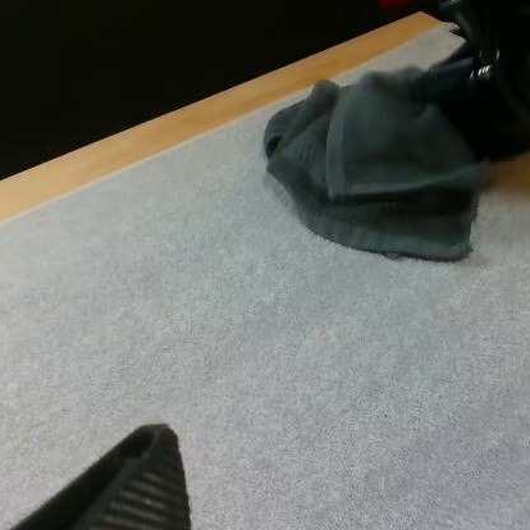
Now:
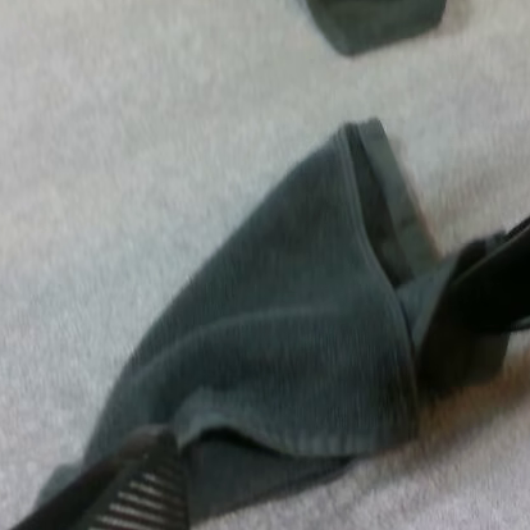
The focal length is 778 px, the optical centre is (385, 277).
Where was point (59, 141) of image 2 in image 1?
[145, 380]
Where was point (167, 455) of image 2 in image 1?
on the gripper
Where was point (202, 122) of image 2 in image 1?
[271, 342]
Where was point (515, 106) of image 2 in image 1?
out of view
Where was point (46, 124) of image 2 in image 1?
[133, 366]
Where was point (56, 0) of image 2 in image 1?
[136, 251]
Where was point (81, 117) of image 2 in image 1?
[163, 354]
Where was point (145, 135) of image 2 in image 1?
[221, 362]
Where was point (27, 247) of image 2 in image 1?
hidden
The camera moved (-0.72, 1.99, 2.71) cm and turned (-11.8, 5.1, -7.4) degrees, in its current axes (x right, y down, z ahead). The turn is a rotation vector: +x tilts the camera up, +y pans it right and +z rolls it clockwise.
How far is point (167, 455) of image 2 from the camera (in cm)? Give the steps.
In image 1: it moves with the camera, so can't triangulate
Estimated depth ≈ 9.8 cm
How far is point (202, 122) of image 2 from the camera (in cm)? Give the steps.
In image 1: (271, 342)
Lens distortion: small
With the camera's turn undone = (271, 342) rotated by (11.8, -5.1, 7.4) degrees = (201, 161)
Shift in y = 161 − 122 = 39 px
Pixels from centre = 161 − 277 = -116 px
Depth = (focal length × move down − pixels from centre × move ahead) ÷ shift = (778 × 1.99 − (-116) × 2.71) ÷ 39 = (1548.22 − (-314.36)) ÷ 39 = 1862.58 ÷ 39 = 47.8 cm
